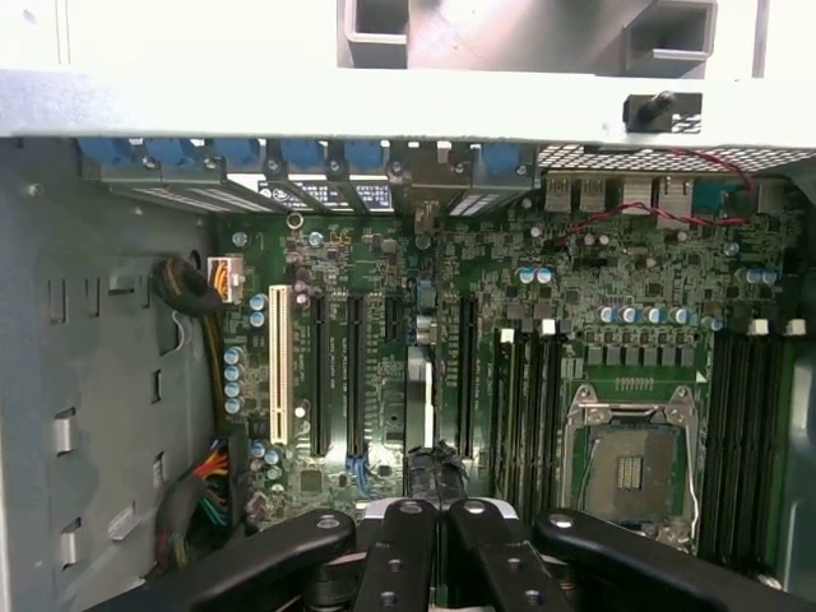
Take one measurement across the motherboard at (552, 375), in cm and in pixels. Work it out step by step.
Physical size ~ 29.1 cm
Opposite edges: (226, 384), (749, 371)
Apparent size = sqrt((749 - 226)**2 + (384 - 371)**2) = 523 px
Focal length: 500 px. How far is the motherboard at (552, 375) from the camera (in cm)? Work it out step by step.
Depth = focal length * physical size / apparent size = 500 * 29.1 / 523 = 27.8 cm
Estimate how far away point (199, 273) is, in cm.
26.3
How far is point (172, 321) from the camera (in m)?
0.234
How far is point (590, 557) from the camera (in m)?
0.091
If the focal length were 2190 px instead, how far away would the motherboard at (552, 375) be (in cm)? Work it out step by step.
Depth = focal length * physical size / apparent size = 2190 * 29.1 / 523 = 121.9 cm
